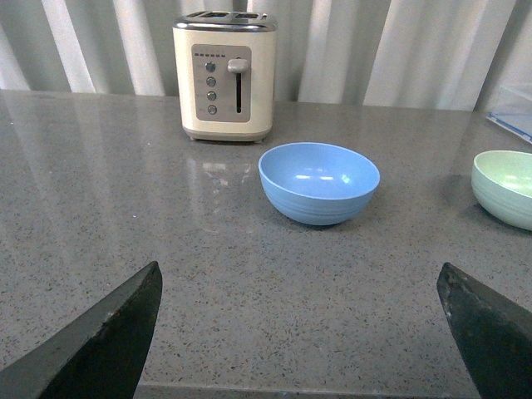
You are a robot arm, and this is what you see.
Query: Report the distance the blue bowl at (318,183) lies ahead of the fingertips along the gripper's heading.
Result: About 31.7 cm, forward only.
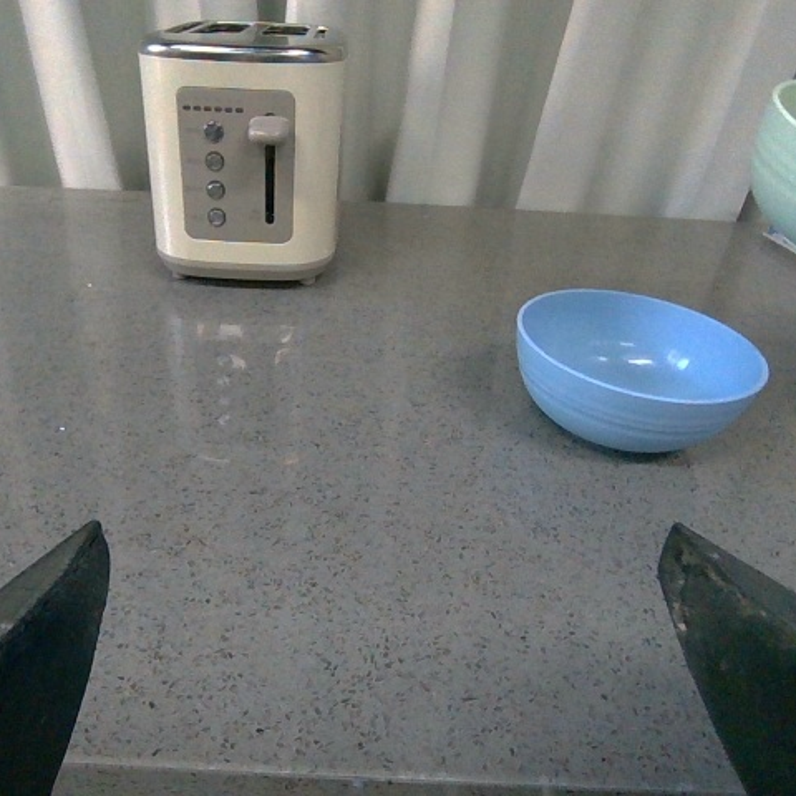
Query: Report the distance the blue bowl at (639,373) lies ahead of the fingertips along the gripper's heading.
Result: About 29.8 cm, forward only.
